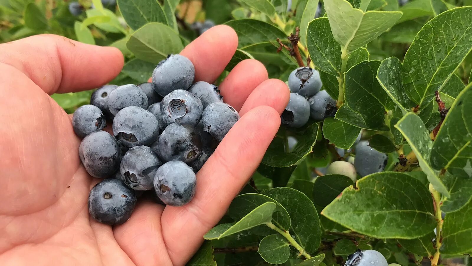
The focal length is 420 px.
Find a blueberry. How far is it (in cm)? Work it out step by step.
Location: (111, 202)
Opposite edges: (88, 202), (135, 201)
Size in pixels = √((135 − 88)² + (202 − 201)²) = 47 px
Actual size ≈ 1.7 cm
Depth = focal length × actual size / size in pixels = 420 × 1.7 / 47 = 15.2 cm
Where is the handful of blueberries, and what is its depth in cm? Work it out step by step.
Location: (150, 138)
Opposite edges: (89, 196), (208, 83)
Size in pixels = √((208 − 89)² + (196 − 83)²) = 164 px
Actual size ≈ 6.2 cm
Depth = focal length × actual size / size in pixels = 420 × 6.2 / 164 = 15.9 cm
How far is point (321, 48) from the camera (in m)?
0.15
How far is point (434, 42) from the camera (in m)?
0.13
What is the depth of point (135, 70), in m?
0.22
